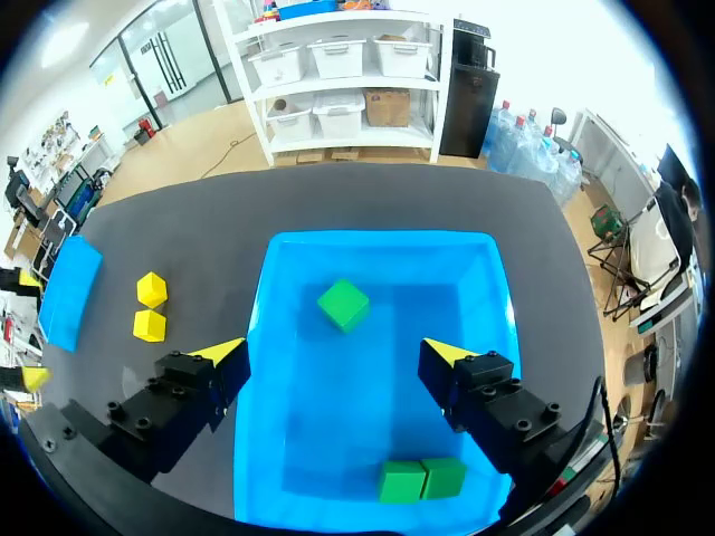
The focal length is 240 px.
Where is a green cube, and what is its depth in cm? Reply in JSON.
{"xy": [343, 305], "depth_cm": 18.3}
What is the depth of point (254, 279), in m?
0.237
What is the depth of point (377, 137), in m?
1.289
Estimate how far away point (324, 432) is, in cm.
15.3
